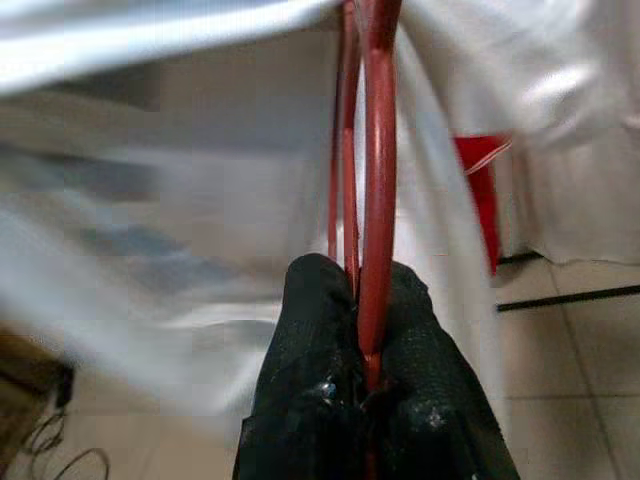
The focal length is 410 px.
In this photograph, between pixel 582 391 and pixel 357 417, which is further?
pixel 582 391

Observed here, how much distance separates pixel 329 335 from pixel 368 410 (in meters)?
0.01

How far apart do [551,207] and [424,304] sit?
0.94 meters

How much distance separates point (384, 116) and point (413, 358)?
3.6 centimetres

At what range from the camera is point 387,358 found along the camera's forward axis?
0.06m

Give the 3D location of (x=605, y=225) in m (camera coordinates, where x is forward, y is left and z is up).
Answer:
(0.831, -0.594, 0.023)

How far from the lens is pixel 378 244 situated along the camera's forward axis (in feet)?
0.21

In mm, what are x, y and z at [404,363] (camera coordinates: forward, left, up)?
(62, -13, -19)

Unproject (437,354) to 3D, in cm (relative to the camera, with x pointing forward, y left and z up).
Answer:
(6.2, -1.8, -1.8)

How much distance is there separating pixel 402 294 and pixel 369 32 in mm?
44

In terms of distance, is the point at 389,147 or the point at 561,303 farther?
the point at 561,303

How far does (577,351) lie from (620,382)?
0.287 feet

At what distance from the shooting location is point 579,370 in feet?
2.75

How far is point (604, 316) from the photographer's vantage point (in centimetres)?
86.0

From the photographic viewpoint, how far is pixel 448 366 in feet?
0.20

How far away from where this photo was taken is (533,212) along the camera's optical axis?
2.965 ft

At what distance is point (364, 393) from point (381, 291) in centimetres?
1.6

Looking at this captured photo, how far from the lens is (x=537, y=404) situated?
0.84 m

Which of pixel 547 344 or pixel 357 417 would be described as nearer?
pixel 357 417

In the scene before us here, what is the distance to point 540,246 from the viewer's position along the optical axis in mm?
958

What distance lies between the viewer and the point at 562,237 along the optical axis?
906 millimetres
